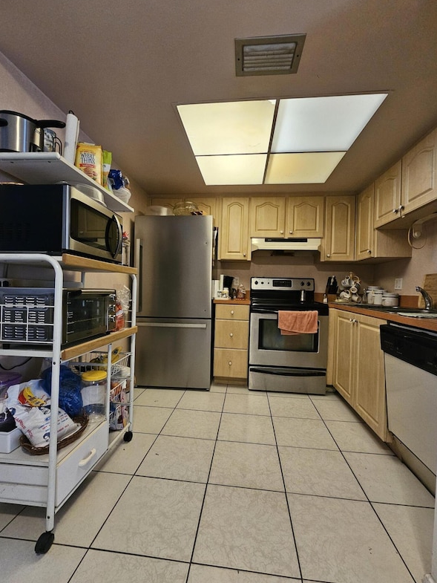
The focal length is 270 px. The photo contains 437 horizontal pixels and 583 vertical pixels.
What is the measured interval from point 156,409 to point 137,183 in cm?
218

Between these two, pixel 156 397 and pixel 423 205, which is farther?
pixel 156 397

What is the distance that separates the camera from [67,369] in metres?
1.35

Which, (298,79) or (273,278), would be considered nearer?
(298,79)

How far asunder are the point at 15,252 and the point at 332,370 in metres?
2.54

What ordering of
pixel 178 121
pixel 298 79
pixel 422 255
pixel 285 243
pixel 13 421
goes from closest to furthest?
pixel 13 421 < pixel 298 79 < pixel 178 121 < pixel 422 255 < pixel 285 243

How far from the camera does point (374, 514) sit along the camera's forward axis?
113 cm

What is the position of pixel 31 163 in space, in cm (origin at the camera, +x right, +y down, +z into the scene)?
(-80, -54, 114)

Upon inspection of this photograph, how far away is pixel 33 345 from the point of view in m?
1.06

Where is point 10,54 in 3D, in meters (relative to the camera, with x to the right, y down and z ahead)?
(-0.98, -1.11, 1.26)

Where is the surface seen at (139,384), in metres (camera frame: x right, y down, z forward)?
(-0.77, 0.91, 2.60)

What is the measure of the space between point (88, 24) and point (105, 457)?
2.06 meters

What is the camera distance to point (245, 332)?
103 inches

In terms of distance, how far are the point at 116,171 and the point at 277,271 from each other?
2.10 metres

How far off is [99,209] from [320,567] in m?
1.64

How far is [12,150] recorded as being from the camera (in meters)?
1.09

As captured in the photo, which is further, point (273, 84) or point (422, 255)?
point (422, 255)

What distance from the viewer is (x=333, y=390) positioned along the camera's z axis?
2.59 metres

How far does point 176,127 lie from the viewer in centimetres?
179

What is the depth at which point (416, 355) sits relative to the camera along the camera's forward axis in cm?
125

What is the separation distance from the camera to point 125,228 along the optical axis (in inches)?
98.6

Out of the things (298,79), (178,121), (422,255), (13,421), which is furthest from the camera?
(422,255)

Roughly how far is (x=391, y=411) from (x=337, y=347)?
0.93 metres
